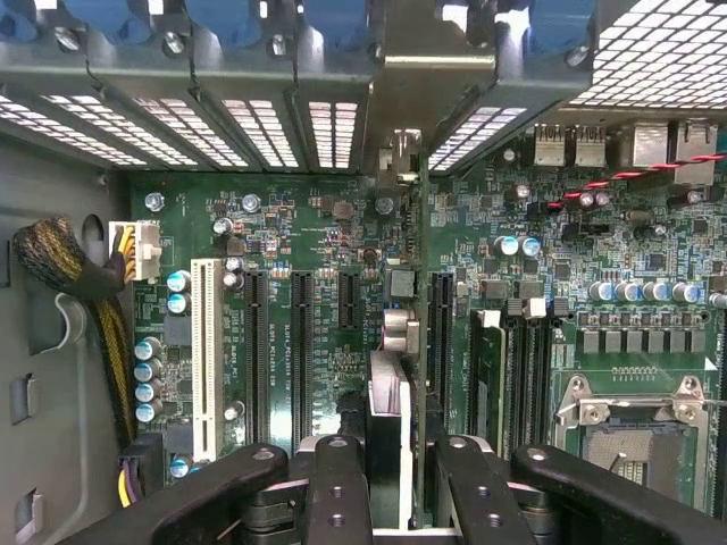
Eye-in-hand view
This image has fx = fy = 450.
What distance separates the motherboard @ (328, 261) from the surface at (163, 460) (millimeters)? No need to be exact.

approximately 115 mm

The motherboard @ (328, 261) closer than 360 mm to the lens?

yes

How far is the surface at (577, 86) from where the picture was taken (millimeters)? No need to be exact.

approximately 94 mm

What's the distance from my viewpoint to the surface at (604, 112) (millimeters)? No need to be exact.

approximately 169 mm

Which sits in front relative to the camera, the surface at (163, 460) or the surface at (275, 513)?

the surface at (275, 513)

